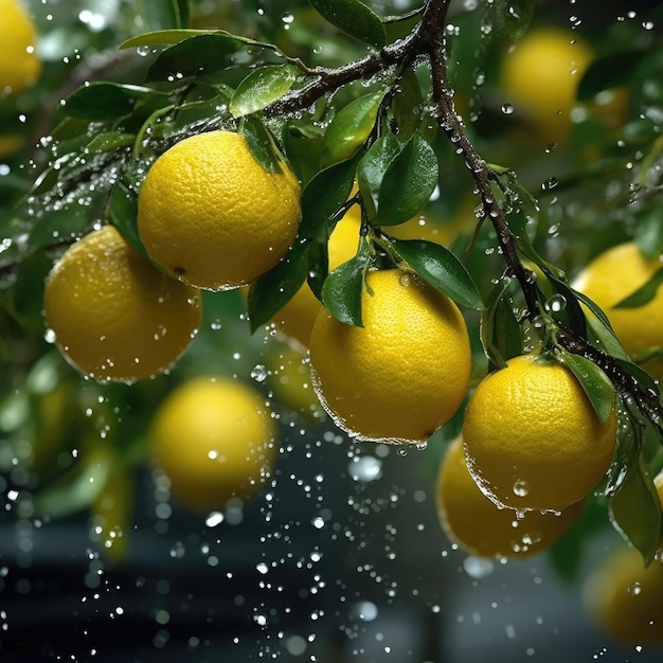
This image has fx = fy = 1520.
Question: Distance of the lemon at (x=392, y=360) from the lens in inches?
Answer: The camera is 23.5 inches from the lemon at (x=392, y=360).

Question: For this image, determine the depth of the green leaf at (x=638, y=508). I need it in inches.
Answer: 26.1 inches.

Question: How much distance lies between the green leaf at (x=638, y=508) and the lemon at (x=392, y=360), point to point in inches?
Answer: Close to 5.7 inches.

